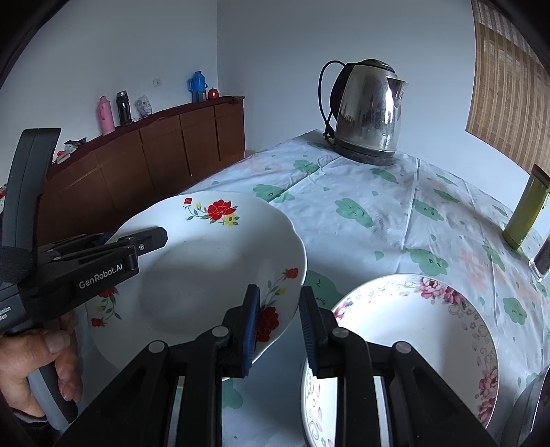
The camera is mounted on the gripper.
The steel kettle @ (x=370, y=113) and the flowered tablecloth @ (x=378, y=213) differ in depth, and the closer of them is the flowered tablecloth.
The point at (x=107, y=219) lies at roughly 50.7 inches from the camera.
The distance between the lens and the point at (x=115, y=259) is 3.6 inches.
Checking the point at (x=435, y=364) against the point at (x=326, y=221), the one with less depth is the point at (x=435, y=364).
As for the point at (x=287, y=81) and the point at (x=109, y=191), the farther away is the point at (x=287, y=81).
